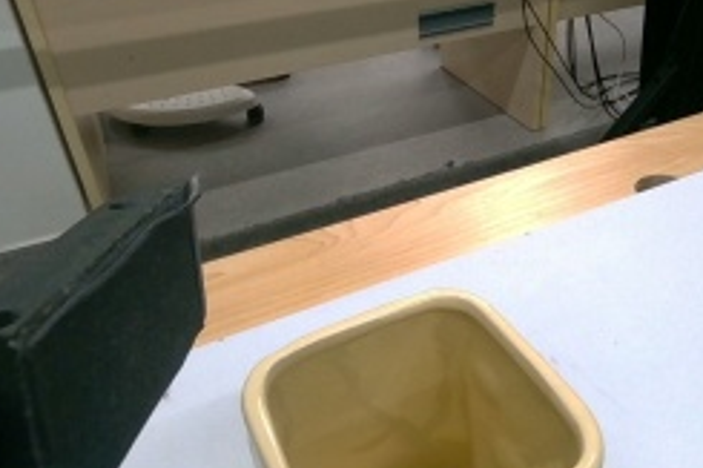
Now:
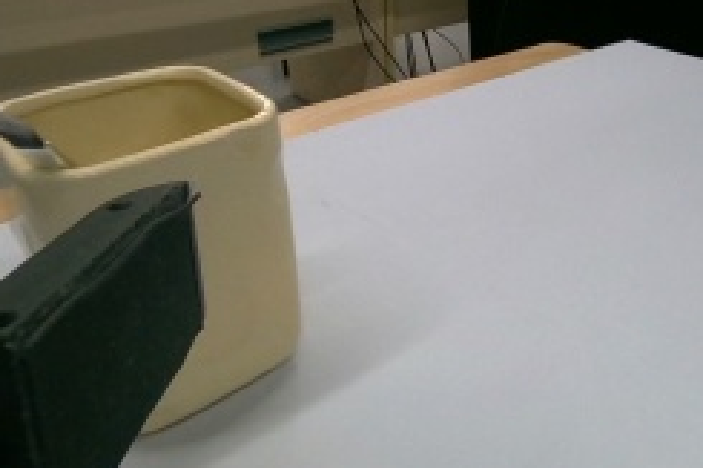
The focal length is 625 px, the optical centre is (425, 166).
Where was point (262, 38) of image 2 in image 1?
[423, 21]
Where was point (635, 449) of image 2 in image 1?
out of view
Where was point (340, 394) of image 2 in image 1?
out of view
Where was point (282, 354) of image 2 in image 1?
out of view
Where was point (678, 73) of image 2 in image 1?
out of view
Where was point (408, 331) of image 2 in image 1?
out of view
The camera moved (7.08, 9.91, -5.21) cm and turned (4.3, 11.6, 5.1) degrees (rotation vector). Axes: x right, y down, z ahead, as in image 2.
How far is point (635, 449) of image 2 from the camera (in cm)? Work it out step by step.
Match in image 1: out of view, so can't triangulate
Depth by eye ~ 22.0 cm
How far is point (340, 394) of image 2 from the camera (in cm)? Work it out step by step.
Match in image 1: out of view, so can't triangulate
Depth by eye ~ 24.4 cm
